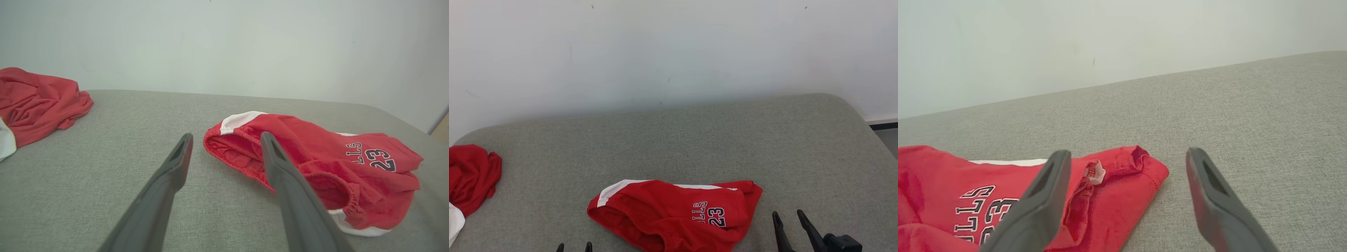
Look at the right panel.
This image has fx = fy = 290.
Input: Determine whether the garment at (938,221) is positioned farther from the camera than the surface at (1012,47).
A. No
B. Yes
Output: A.
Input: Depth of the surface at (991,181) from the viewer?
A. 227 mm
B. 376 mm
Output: A.
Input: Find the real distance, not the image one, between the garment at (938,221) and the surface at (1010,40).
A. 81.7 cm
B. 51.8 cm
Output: B.
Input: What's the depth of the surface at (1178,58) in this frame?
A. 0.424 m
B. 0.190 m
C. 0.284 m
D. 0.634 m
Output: D.
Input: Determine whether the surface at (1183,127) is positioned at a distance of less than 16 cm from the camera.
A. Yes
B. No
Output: B.
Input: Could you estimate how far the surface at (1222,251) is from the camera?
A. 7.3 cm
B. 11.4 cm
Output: A.
